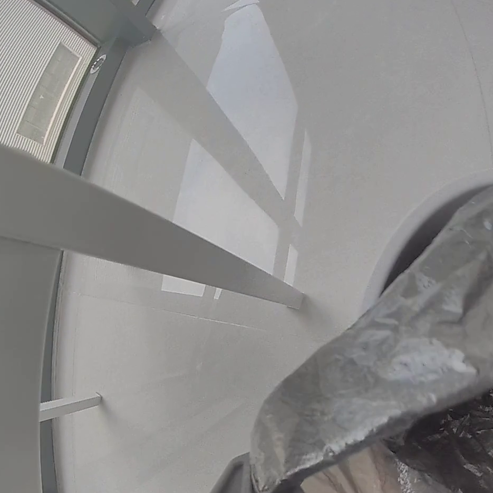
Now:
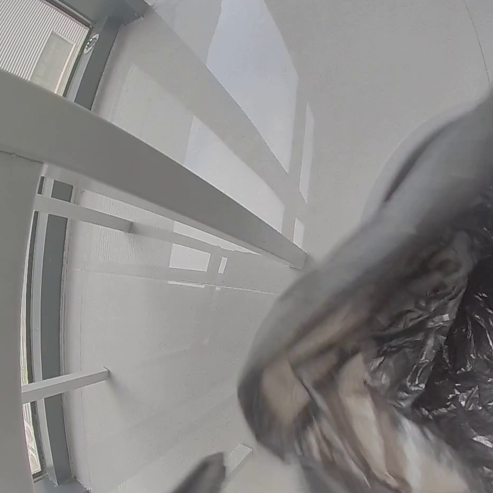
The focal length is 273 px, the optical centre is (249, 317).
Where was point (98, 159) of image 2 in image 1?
[104, 232]
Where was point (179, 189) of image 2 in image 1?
[183, 250]
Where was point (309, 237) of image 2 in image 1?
[303, 271]
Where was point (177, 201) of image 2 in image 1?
[180, 263]
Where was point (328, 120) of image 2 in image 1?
[326, 155]
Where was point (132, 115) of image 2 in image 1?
[130, 137]
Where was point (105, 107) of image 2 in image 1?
[109, 127]
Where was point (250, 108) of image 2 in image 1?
[248, 139]
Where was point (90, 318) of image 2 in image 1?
[82, 340]
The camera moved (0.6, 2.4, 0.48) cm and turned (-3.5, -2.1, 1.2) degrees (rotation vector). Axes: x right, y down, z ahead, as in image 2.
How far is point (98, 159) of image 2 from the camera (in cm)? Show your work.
In image 1: (104, 232)
Lens distortion: too large to triangulate
Estimated depth ≈ 8.6 cm
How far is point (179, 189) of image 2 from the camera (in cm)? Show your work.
In image 1: (183, 250)
Lens distortion: too large to triangulate
Estimated depth ≈ 13.0 cm
